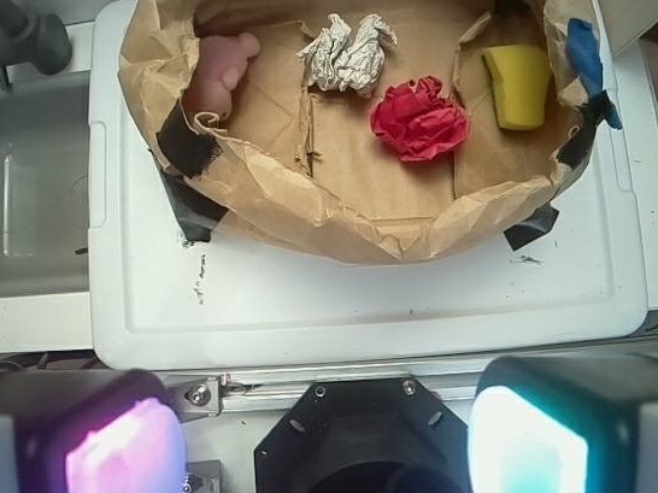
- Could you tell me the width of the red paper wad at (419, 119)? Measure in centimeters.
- 4.5 centimeters
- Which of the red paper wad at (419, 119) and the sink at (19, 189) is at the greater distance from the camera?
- The sink
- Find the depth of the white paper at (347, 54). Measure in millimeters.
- 256 millimeters
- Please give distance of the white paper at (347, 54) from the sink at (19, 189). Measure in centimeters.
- 34.1 centimeters
